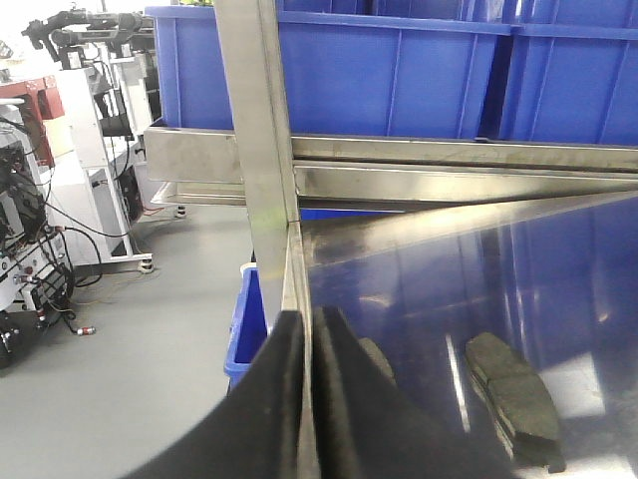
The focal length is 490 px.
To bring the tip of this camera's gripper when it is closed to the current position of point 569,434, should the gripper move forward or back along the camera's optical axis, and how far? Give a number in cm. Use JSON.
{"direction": "forward", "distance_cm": 16.4}

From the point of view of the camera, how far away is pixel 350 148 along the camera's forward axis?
2.131 ft

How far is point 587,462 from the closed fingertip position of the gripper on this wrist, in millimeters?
233

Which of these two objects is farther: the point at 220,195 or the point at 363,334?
the point at 220,195

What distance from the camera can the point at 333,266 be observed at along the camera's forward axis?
0.508 metres

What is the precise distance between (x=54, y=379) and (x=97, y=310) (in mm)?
417

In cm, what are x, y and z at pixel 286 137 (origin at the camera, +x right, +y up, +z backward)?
(-2.5, 9.7, -59.1)

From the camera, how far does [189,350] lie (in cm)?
171.8

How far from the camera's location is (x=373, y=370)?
0.288 feet

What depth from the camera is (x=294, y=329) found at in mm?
103

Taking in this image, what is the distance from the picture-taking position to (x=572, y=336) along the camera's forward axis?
1.200 ft

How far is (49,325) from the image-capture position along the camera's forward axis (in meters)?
1.917

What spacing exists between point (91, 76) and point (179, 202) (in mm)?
1894

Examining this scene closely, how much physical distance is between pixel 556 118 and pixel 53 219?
6.317 feet

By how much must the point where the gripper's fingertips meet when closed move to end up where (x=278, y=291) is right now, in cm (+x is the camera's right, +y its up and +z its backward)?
(-3.9, -7.0, -54.0)

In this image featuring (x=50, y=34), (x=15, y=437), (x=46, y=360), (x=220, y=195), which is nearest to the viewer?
(x=220, y=195)

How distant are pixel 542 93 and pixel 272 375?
0.704 m

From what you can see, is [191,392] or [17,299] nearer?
[191,392]

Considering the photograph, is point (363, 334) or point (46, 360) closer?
point (363, 334)

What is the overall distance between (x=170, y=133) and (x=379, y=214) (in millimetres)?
288

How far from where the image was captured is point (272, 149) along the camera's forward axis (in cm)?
59.3

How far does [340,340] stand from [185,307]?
6.483ft

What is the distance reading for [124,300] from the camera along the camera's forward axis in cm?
209.2

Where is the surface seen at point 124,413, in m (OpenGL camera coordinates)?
(-0.542, -0.580, -1.464)

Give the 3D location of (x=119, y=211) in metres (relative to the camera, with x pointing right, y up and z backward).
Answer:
(-0.875, 0.031, -2.291)

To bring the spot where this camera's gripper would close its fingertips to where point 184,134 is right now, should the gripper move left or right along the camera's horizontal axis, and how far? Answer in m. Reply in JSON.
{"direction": "left", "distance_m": 0.157}

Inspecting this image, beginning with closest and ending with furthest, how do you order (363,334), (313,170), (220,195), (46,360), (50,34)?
(363,334) < (313,170) < (220,195) < (46,360) < (50,34)
